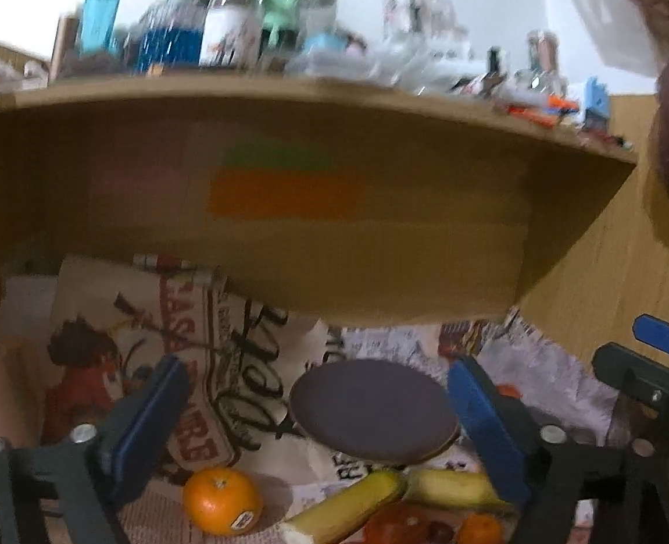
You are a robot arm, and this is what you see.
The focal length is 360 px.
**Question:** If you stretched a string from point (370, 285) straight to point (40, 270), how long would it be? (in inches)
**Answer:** 19.2 inches

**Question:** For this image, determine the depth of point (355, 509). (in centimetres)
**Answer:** 23.4 centimetres

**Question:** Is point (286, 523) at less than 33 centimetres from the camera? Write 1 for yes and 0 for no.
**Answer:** 1

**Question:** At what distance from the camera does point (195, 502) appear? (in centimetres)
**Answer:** 20.9 centimetres

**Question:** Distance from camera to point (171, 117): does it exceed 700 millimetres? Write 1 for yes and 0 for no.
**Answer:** 0

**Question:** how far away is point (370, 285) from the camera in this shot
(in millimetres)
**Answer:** 538 millimetres

